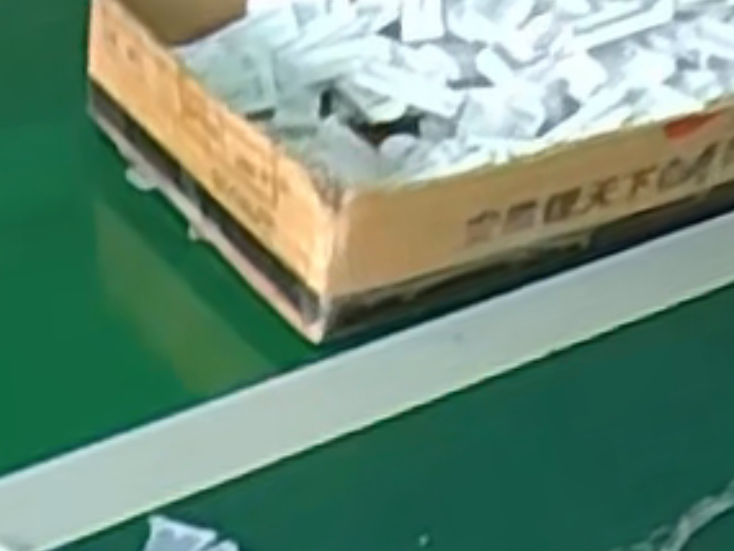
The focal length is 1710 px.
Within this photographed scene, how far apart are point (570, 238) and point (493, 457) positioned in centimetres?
13.6

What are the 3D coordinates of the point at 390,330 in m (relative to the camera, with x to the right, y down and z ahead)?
(0.009, 0.023, 0.708)

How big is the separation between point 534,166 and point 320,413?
14.2cm

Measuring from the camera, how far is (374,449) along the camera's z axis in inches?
25.32

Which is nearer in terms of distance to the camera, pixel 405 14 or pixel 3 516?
pixel 3 516

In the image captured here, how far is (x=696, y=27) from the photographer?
874 mm

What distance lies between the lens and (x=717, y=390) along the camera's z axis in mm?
689

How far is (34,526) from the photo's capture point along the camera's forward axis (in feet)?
1.94

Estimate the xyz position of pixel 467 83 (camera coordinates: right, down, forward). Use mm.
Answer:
(49, -93, 835)

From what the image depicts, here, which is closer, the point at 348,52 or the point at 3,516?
the point at 3,516

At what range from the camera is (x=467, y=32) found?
34.01 inches

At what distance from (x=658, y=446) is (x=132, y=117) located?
0.948 ft

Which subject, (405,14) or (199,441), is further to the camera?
(405,14)

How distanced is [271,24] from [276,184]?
0.19 meters

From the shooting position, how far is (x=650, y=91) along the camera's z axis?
0.82m

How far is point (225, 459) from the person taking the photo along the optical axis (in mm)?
631

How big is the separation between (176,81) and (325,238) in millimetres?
114

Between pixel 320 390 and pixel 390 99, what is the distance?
0.20 metres

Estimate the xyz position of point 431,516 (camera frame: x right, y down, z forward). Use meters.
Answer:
(0.023, 0.087, 0.616)

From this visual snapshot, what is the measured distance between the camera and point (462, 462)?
0.64 metres

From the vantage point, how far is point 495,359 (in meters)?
0.69
